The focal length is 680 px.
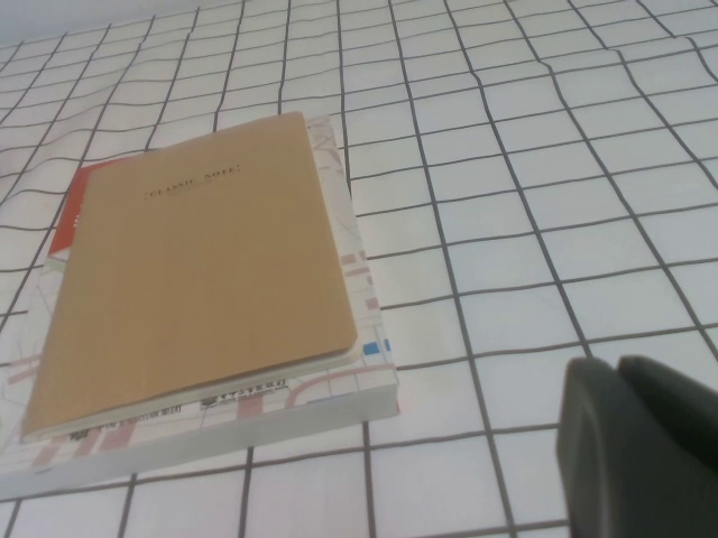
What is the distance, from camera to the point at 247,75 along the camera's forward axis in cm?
55.1

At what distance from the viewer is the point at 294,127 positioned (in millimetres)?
416

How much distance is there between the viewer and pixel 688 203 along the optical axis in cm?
34.1

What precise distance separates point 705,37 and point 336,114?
0.26 metres

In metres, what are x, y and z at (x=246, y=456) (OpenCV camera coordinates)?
(-0.042, 0.073, 0.274)

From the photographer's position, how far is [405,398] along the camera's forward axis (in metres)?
0.28

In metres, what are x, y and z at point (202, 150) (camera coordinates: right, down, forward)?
(-0.091, -0.078, 0.418)

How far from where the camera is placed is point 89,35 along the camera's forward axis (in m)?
0.70

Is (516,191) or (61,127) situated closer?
(516,191)

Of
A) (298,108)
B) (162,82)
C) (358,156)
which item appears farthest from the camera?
(162,82)

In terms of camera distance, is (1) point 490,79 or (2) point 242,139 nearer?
(2) point 242,139

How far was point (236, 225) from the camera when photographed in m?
0.35

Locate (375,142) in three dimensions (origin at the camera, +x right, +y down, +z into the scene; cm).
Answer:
(1.6, -8.7, 43.7)

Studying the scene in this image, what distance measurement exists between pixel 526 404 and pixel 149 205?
0.23 meters

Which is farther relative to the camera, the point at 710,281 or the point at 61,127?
the point at 61,127

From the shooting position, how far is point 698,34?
1.537 ft

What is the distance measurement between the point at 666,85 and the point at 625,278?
0.19 m

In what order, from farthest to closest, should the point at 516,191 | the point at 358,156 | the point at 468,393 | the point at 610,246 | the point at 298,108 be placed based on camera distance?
the point at 298,108
the point at 358,156
the point at 516,191
the point at 610,246
the point at 468,393

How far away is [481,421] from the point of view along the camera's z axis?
26.4 cm

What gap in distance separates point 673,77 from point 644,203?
0.14 meters

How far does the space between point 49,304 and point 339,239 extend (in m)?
0.15

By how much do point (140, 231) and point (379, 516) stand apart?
205 millimetres

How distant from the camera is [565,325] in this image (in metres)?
0.29
